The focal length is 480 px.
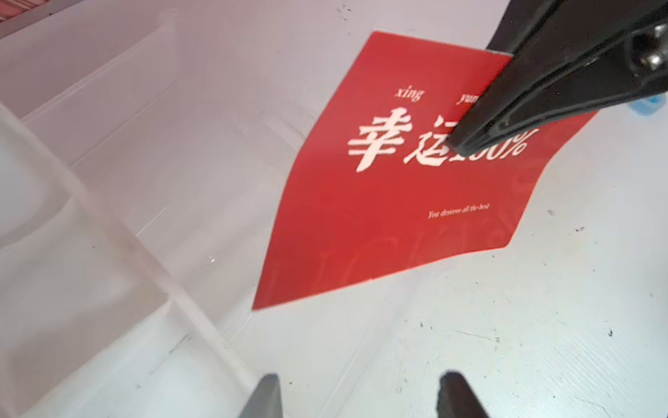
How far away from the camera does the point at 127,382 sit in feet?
0.691

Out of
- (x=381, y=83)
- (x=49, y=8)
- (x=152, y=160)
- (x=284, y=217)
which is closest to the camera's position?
(x=381, y=83)

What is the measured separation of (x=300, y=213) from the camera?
159mm

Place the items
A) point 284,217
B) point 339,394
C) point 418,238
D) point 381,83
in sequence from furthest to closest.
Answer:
point 339,394, point 418,238, point 284,217, point 381,83

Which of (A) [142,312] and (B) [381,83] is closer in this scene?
(B) [381,83]

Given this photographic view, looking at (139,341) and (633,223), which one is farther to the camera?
(633,223)

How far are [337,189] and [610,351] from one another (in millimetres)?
433

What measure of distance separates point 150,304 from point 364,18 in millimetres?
464

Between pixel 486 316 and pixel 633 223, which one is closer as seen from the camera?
pixel 486 316

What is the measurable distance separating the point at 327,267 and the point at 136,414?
98 millimetres

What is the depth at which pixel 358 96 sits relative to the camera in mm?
137

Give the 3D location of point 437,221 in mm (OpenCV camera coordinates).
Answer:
(46, 4, 207)

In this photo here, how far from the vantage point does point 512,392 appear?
0.446 m

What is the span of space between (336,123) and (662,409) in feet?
1.602

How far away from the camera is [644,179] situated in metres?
0.558

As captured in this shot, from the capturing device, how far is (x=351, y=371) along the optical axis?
42.7cm

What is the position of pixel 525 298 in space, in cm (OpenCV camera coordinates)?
(19.1, 8.0, 47.9)

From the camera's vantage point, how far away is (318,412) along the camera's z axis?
412 millimetres

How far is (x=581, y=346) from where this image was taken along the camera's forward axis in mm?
471

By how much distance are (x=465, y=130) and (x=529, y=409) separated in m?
0.359

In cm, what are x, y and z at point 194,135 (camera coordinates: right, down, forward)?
(-13.8, -7.1, 48.2)

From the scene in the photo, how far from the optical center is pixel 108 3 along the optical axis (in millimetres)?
522

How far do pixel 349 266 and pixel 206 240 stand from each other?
286 mm
